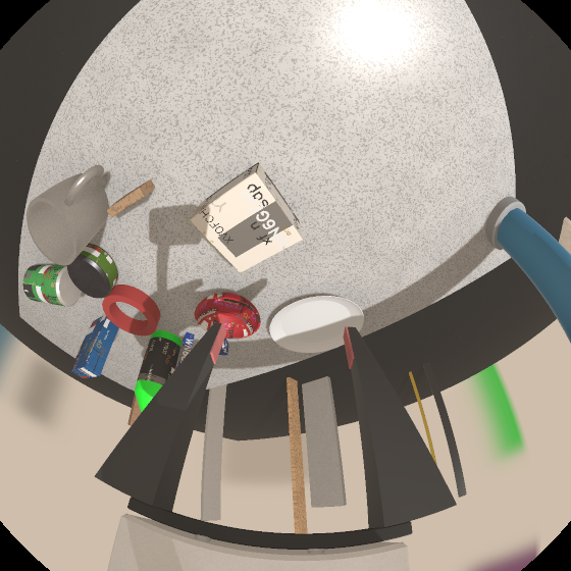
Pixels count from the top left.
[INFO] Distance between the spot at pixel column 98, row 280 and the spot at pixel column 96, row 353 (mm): 137 millimetres
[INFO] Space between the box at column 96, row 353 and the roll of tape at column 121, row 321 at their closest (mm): 8 millimetres
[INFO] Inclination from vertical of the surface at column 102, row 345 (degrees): 0 degrees
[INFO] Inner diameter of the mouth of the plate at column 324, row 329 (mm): 154 millimetres
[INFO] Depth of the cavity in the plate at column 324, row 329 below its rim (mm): 10 millimetres
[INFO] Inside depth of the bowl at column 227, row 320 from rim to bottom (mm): 28 millimetres
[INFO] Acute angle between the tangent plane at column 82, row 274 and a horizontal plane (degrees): 0 degrees
